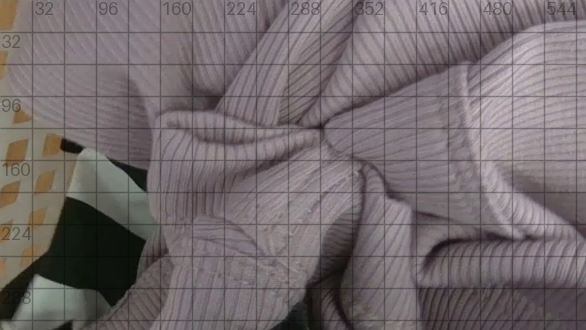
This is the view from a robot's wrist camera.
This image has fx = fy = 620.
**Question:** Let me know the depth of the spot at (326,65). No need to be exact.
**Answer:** Around 13 cm

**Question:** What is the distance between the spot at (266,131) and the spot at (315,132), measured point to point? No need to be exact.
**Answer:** Around 1 cm

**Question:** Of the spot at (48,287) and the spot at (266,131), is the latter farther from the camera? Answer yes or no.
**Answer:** No

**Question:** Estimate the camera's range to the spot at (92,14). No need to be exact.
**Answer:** Around 14 cm

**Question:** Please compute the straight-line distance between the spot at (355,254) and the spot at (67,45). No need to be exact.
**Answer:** Around 8 cm

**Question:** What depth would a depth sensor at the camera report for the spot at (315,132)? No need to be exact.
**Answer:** Around 13 cm

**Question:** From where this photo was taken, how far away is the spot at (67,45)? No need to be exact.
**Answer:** Around 14 cm

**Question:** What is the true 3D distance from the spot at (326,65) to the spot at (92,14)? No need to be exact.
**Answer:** Around 5 cm

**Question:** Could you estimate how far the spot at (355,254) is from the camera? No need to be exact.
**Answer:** Around 12 cm

